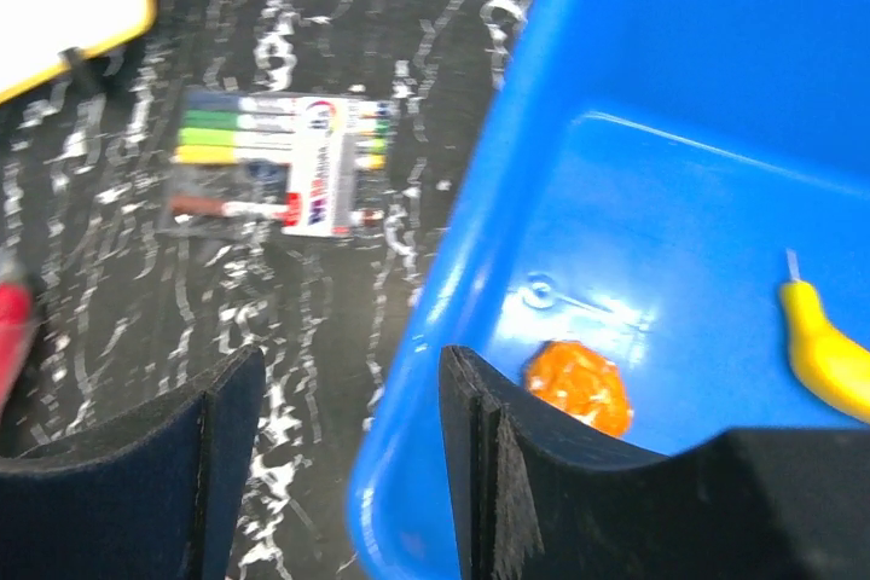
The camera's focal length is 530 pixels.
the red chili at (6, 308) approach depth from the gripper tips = 14.0cm.
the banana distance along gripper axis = 5.8cm.
